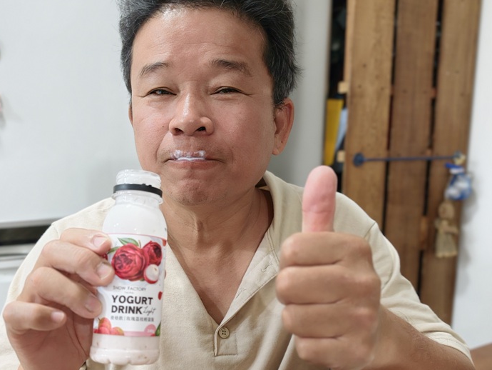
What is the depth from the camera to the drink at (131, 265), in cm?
42.4
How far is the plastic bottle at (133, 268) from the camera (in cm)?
42.4
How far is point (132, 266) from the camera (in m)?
0.396
